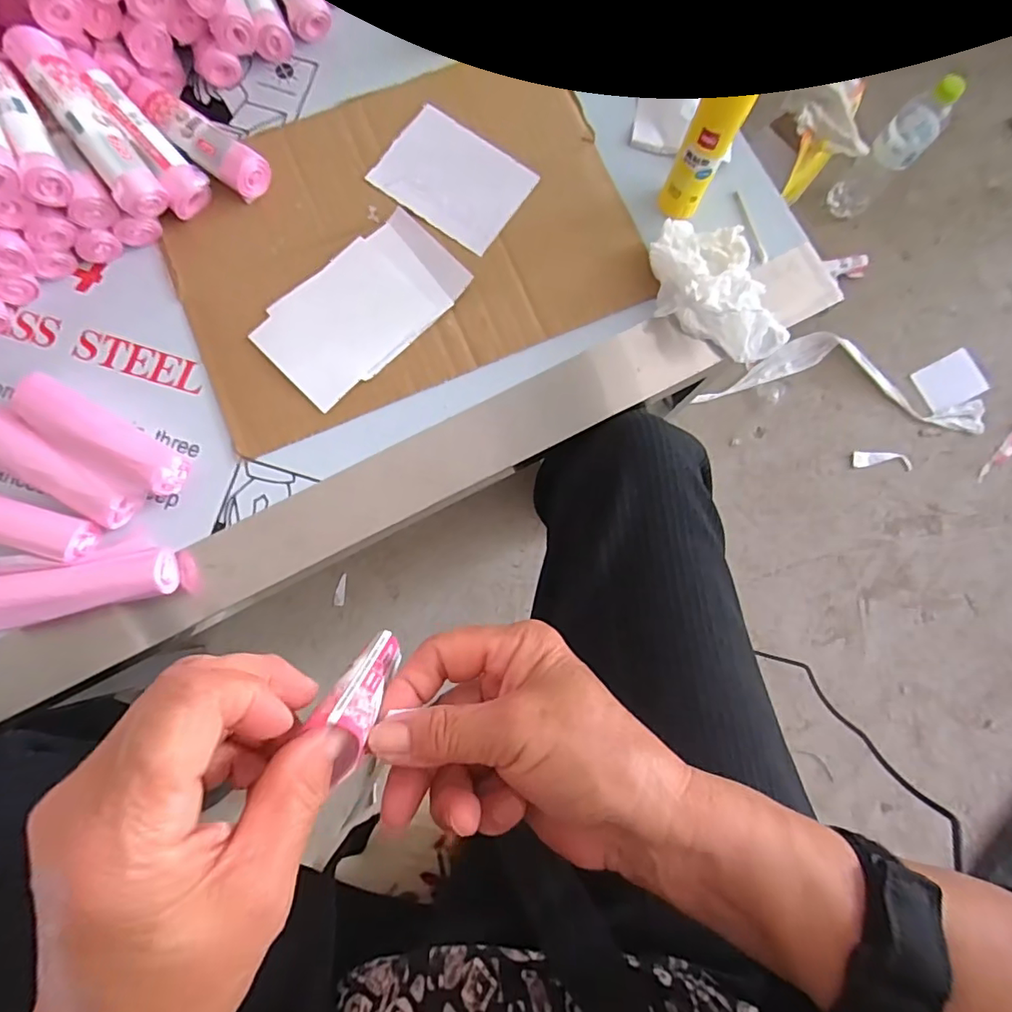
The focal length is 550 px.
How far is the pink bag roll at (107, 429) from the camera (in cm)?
37.3
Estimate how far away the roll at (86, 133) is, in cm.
35.9
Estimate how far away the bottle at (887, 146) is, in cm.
83.6
